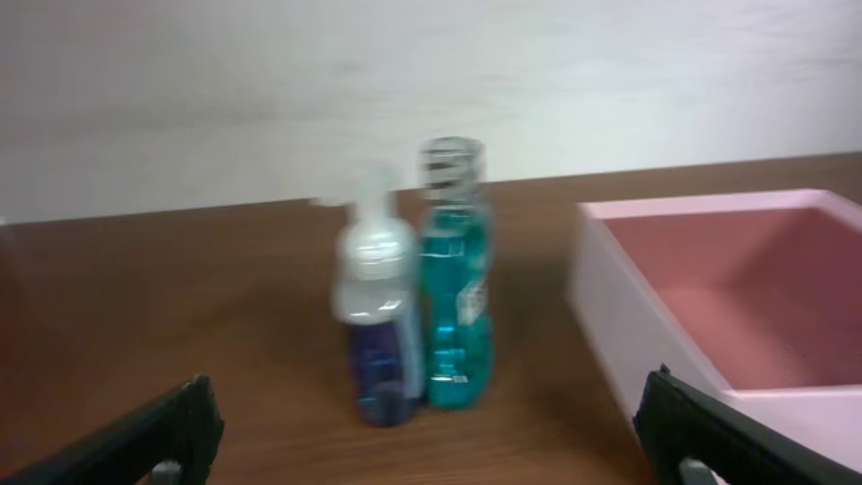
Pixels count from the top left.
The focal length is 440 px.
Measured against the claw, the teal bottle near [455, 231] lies right.
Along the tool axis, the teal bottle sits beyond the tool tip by 155mm.
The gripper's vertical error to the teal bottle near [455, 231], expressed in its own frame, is 30mm down.
